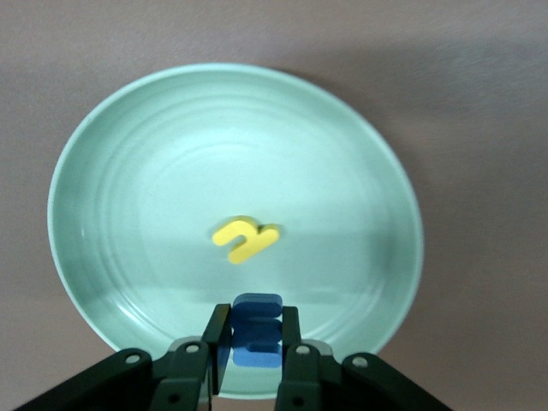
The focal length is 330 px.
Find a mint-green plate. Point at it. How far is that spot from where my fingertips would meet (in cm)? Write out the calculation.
Where the fingertips would meet: pixel (255, 334), depth ≈ 16.4 cm
Mint-green plate: pixel (197, 145), depth ≈ 17.9 cm
Ahead = object depth - fingertip depth = 17.9 - 16.4 = 1.5 cm
Right of the fingertips ≈ -3.3 cm
Down from the fingertips ≈ -9.6 cm
Straight-line distance = √(ahead² + right² + down²) = √(1.5² + (-3.3)² + (-9.6)²) = 10.3 cm
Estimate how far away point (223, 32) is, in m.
0.162
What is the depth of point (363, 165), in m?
0.168
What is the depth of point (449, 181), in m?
0.182
